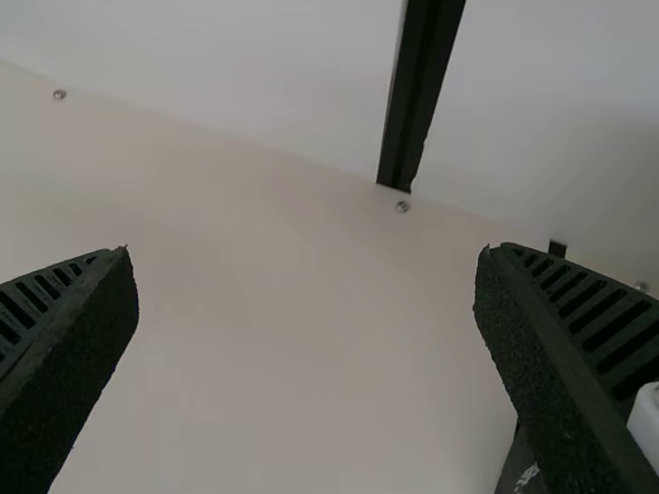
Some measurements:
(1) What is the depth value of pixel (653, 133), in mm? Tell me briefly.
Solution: Around 361 millimetres.
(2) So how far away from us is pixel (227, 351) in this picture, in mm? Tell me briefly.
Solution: Estimated at 468 millimetres.
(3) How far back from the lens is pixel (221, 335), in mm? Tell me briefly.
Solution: Approximately 474 millimetres.
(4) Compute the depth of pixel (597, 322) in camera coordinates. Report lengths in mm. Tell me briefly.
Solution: Depth: 82 millimetres.
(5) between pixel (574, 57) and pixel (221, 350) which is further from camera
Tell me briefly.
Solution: Pixel (221, 350).
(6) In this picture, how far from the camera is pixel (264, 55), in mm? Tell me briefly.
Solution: About 445 millimetres from the camera.
